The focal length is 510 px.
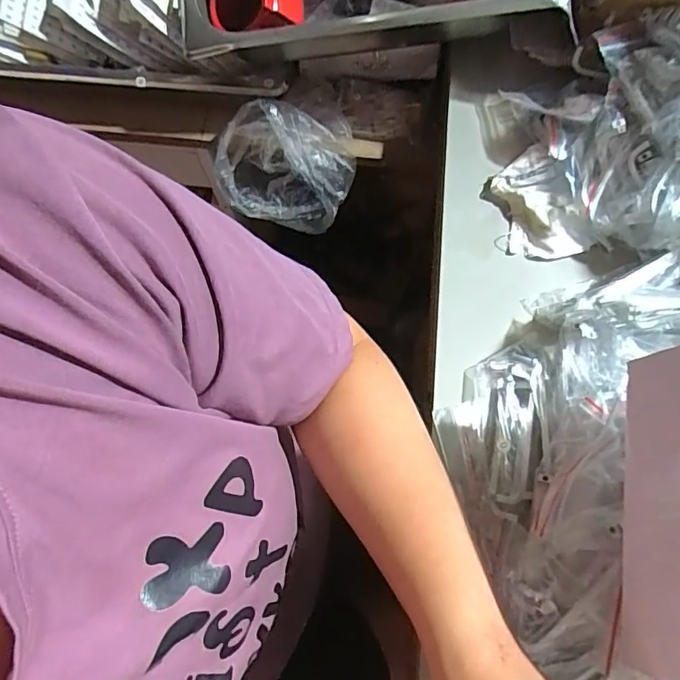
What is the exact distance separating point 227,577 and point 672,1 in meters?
0.513

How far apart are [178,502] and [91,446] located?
57 millimetres

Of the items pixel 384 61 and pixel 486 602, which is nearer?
pixel 486 602

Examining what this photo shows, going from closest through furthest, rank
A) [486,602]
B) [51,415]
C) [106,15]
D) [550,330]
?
[51,415]
[486,602]
[550,330]
[106,15]

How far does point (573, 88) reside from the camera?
440mm

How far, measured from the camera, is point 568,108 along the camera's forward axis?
41.4 cm

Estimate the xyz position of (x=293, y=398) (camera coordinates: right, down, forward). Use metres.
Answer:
(-0.027, 0.034, 0.300)

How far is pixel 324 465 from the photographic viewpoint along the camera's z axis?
1.034 ft

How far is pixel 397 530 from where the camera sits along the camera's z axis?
274mm

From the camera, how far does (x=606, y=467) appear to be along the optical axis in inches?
12.82

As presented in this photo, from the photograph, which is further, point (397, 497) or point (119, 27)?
point (119, 27)

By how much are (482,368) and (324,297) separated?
5.97 inches

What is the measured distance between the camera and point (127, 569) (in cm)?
21.9

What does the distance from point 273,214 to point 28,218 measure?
445 mm

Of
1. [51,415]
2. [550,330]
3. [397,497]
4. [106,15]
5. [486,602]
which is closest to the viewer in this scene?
[51,415]

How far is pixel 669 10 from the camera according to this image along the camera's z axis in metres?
0.401

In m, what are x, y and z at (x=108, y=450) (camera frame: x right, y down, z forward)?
(-0.088, 0.042, 0.197)

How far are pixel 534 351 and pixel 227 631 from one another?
0.285 metres

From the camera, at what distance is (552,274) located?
0.429 m

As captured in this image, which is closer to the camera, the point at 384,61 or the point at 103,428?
the point at 103,428

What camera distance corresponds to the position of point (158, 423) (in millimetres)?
212

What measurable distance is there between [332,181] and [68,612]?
1.547ft

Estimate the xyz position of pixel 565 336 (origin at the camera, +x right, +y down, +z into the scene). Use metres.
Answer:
(0.167, -0.002, 0.379)
